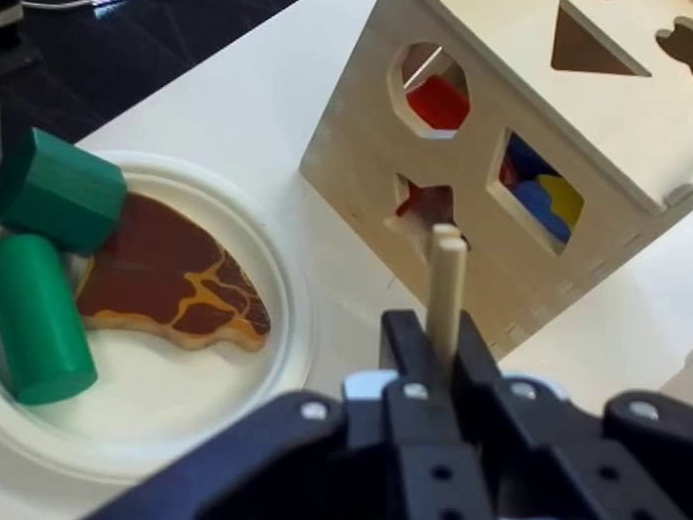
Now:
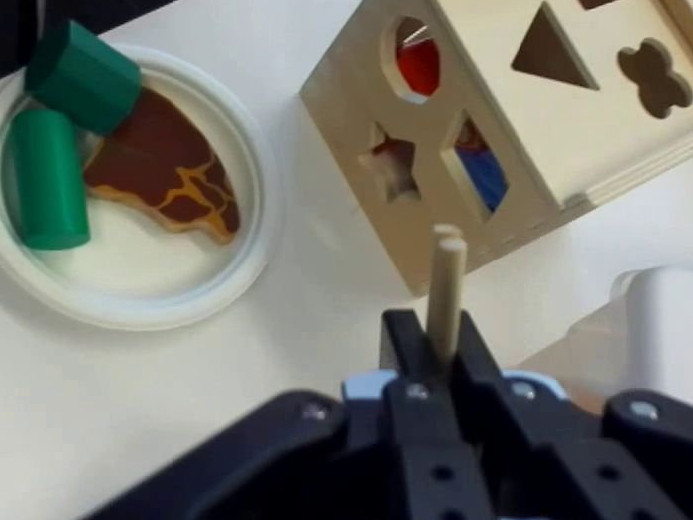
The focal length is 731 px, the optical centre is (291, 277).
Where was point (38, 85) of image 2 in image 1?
[6, 208]
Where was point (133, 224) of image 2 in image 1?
[144, 349]
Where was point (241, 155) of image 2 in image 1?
[253, 246]
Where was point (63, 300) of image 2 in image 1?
[79, 459]
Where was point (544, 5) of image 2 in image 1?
[562, 1]
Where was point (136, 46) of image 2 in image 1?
[112, 151]
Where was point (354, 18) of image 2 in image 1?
[349, 65]
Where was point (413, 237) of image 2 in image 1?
[472, 294]
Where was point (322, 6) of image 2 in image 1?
[300, 77]
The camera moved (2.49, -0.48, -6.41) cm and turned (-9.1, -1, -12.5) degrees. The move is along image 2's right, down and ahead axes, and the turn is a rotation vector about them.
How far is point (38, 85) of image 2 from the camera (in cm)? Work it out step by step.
In image 1: (6, 208)
Lens distortion: small
Corrected for the turn = (6, 208) rotated by (9.1, 1, 12.5) degrees = (46, 28)
Parallax in y = 28 - 85 = -57 px
Pixels from centre = 28 - 277 = -249 px
Depth = (focal length · move down - pixels from centre · move ahead) / parallax = (731 · (-0.48) - (-249) · (-6.41)) / (-57) = (-350.88 - 1596.09) / (-57) = -1946.97 / (-57) = 34.2 cm
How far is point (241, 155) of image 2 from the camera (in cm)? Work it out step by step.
In image 1: (253, 246)
Lens distortion: small
Corrected for the turn = (253, 246) rotated by (9.1, 1, 12.5) degrees = (286, 123)
Parallax in x = 286 - 241 = 45 px
Pixels from centre = 286 - 291 = -5 px
Depth = (focal length · move right - pixels from centre · move ahead) / parallax = (731 · 2.49 - (-5) · (-6.41)) / 45 = (1820.19 - 32.05) / 45 = 1788.14 / 45 = 39.7 cm
